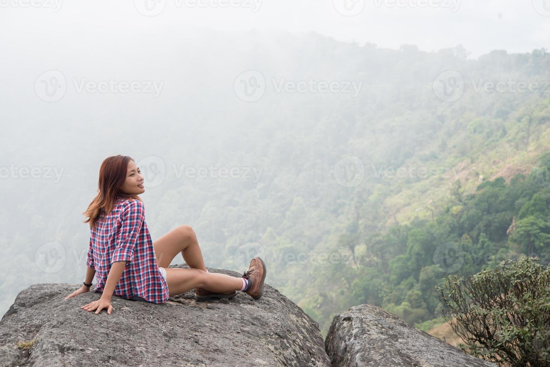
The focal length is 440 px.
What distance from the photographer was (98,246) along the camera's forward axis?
317cm

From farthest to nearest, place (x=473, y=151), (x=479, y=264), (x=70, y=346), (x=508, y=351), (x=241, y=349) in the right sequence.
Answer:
(x=473, y=151) → (x=479, y=264) → (x=508, y=351) → (x=241, y=349) → (x=70, y=346)

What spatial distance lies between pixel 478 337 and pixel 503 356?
313 mm

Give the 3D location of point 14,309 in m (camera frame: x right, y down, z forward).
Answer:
(-2.13, 1.03, 3.60)

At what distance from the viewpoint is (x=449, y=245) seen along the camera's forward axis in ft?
136

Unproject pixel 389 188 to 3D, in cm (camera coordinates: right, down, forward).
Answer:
(2026, 89, 7756)

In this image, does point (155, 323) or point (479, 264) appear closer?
point (155, 323)

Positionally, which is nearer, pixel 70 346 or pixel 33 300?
pixel 70 346

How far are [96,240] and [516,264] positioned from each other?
4245 millimetres

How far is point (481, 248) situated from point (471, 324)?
1545 inches

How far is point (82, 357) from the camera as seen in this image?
2.37 metres

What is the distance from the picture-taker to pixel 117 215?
10.0 feet

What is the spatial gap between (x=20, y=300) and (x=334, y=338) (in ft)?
8.98

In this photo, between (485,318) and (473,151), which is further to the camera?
(473,151)

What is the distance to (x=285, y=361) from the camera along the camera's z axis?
10.2ft

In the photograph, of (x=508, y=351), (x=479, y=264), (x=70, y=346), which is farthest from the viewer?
(x=479, y=264)

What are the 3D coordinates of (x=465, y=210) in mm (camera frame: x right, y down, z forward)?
(19264, 2744, 44344)

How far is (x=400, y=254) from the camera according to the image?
1905 inches

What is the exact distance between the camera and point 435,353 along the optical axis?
341 cm

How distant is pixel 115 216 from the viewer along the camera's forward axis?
307 cm

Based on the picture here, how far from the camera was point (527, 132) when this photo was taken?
206 ft

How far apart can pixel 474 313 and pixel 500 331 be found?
501mm

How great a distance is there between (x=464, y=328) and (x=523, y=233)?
36178mm
